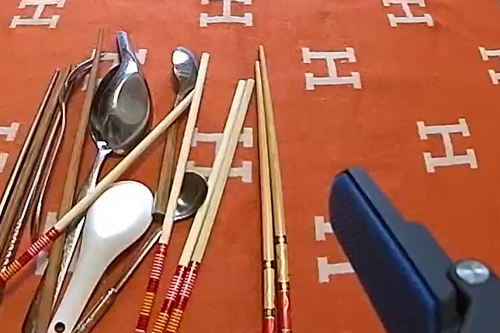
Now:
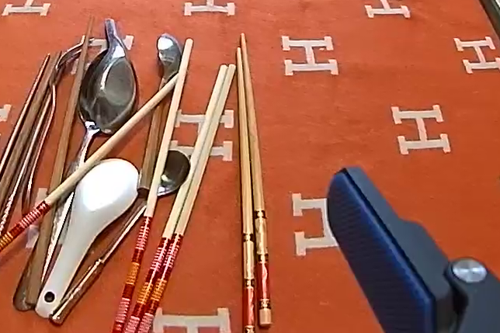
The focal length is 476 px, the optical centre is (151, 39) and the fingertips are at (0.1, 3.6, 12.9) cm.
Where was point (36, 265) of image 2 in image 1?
[46, 294]
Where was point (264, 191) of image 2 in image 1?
[285, 214]
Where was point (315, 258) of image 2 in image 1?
[337, 284]
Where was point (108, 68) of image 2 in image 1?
[120, 84]
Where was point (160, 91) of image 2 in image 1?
[175, 109]
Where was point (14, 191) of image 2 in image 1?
[22, 214]
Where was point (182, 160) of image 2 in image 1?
[199, 182]
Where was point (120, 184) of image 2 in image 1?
[134, 208]
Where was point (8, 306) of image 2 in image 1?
out of view
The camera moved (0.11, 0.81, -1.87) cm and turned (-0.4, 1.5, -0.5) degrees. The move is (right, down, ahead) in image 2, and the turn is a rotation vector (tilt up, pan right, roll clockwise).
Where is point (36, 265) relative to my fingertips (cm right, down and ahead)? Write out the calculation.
Same point in image 1: (46, 294)
Lens distortion: too large to triangulate
Depth ≈ 26.6 cm
Right of the camera ≈ -7.1 cm
Down from the camera ≈ 14.1 cm
From the fingertips = (right, down, depth) - fingertips = (-7.1, 14.1, 26.6) - (0.1, 3.6, 12.9) = (-7.2, 10.5, 13.7) cm
Is that point where the fingertips would close? no
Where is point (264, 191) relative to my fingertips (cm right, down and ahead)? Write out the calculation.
Same point in image 1: (285, 214)
Lens distortion: too large to triangulate
Depth ≈ 30.4 cm
Right of the camera ≈ 7.6 cm
Down from the camera ≈ 10.3 cm
From the fingertips = (right, down, depth) - fingertips = (7.6, 10.3, 30.4) - (0.1, 3.6, 12.9) = (7.5, 6.7, 17.5) cm
Is that point where the fingertips would close? no
